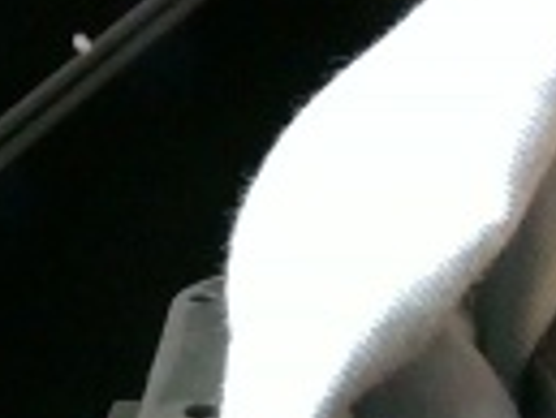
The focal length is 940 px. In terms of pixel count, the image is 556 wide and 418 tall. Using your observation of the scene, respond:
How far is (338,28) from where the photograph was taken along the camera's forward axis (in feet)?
3.65

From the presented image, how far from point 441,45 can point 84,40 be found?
98.4 cm

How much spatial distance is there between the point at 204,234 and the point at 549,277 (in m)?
0.97

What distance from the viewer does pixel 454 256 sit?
69 millimetres

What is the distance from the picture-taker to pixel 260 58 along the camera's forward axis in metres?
1.08

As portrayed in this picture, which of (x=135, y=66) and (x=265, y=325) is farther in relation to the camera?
(x=135, y=66)

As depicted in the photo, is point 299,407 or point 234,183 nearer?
point 299,407

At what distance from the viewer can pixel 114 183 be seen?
1.02 metres

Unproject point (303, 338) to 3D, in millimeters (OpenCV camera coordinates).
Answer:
(2, 10, 70)

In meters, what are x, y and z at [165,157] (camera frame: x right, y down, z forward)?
(-0.123, -0.055, 1.041)

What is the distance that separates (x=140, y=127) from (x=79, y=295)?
0.19 metres

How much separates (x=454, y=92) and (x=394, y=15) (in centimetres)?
109.3

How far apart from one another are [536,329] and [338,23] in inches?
41.22

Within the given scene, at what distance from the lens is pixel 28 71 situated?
3.300 ft

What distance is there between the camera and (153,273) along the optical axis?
103.5cm

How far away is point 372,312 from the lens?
2.69 inches

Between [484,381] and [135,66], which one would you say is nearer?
[484,381]

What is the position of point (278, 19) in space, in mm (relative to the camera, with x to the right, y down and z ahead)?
(0, -212, 1087)

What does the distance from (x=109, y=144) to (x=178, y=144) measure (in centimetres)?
7.6

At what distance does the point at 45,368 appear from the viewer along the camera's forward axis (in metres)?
0.99

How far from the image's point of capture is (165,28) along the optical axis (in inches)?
40.77
